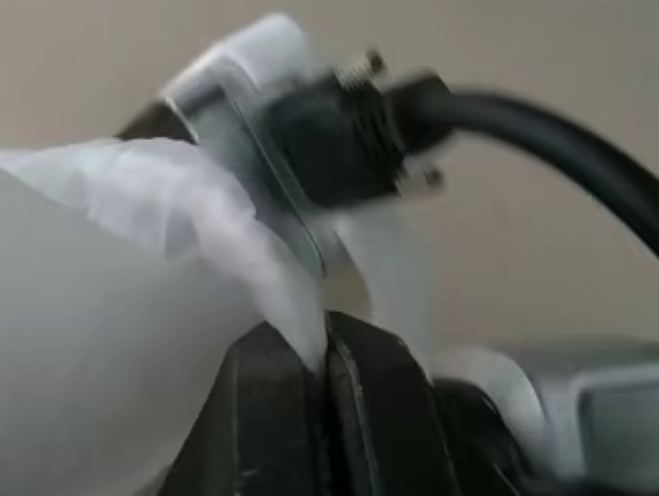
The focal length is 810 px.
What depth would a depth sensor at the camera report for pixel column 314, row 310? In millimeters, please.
86
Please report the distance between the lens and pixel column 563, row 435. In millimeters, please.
199
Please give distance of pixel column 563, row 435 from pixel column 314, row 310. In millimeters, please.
132
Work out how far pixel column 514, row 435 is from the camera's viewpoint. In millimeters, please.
201
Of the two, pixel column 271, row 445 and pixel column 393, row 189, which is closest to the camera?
pixel column 271, row 445
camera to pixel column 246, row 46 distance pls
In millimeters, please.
167
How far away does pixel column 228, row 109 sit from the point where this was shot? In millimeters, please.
147
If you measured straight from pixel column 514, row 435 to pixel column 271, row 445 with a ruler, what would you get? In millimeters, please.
147
